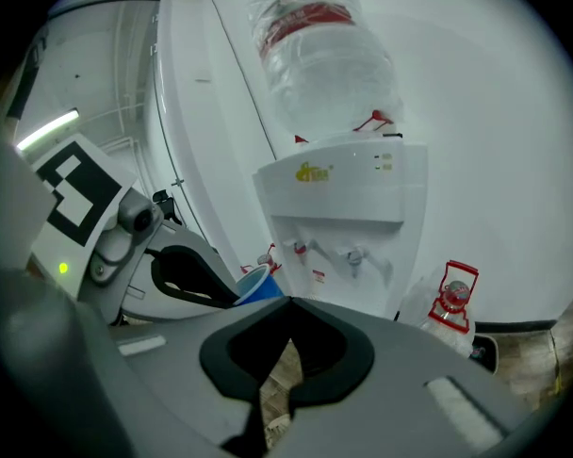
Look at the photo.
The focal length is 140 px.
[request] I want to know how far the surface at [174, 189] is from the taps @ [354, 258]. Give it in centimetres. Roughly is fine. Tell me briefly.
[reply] Measured point to point, the surface at [174, 189] and the taps @ [354, 258] are 270 centimetres apart.
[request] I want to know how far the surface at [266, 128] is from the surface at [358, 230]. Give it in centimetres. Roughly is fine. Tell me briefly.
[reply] Measured point to point, the surface at [266, 128] and the surface at [358, 230] are 52 centimetres apart.
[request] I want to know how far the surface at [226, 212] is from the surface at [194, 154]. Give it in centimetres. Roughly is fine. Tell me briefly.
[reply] Measured point to point, the surface at [226, 212] and the surface at [194, 154] are 32 centimetres apart.
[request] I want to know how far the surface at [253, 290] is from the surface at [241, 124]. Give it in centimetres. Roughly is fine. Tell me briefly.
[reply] Measured point to point, the surface at [253, 290] and the surface at [241, 124] are 70 centimetres apart.
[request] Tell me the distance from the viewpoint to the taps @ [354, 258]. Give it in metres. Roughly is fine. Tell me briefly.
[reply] The distance from the camera to the taps @ [354, 258] is 0.21 metres.
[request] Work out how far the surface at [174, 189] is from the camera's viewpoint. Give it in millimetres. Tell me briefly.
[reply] The range from the camera to the surface at [174, 189] is 1963 millimetres.
